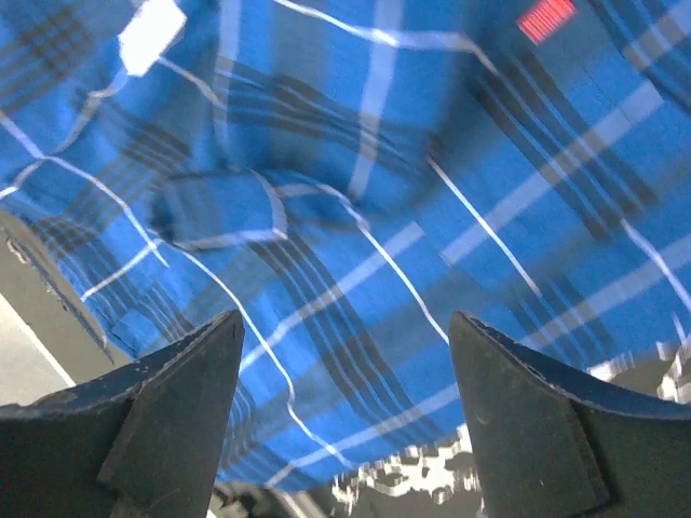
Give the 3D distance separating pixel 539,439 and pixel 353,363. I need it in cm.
22.3 centimeters

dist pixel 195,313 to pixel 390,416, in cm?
17.8 centimeters

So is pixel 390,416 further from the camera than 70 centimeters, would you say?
no

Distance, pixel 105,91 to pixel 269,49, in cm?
12.7 centimeters

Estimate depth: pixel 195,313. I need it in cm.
35.1 centimeters

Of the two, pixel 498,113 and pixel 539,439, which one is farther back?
pixel 498,113

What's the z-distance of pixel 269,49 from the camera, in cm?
24.5 centimeters

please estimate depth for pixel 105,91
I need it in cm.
28.6 centimeters

